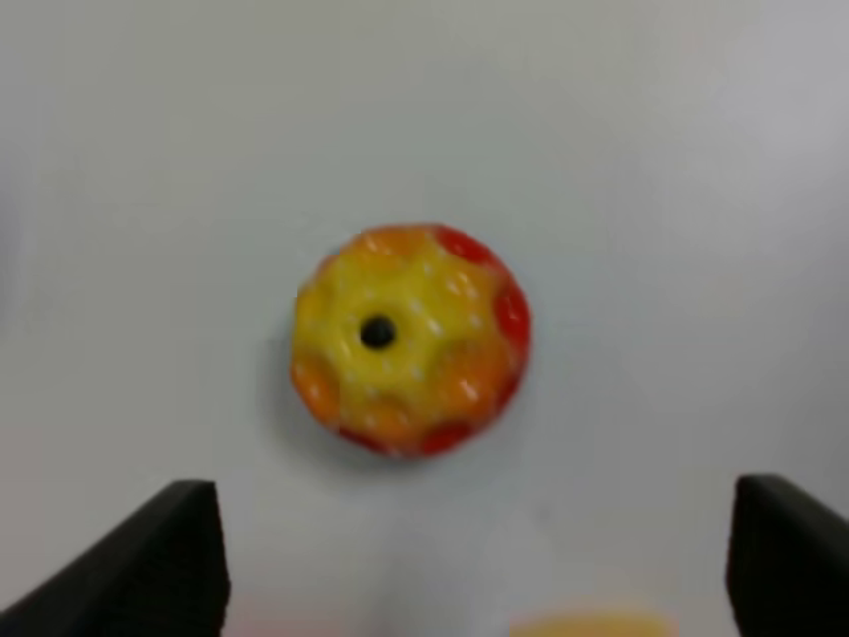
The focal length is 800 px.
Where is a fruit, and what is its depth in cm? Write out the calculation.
Location: (410, 339)
Endpoints: (295, 327), (527, 353)
Apparent size = sqrt((527 - 295)^2 + (353 - 327)^2) = 233 px
True size ≈ 6.3 cm
Depth = focal length * true size / apparent size = 800 * 6.3 / 233 = 21.6 cm
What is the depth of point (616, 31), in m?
0.245
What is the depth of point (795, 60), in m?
0.241
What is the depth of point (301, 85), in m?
0.250
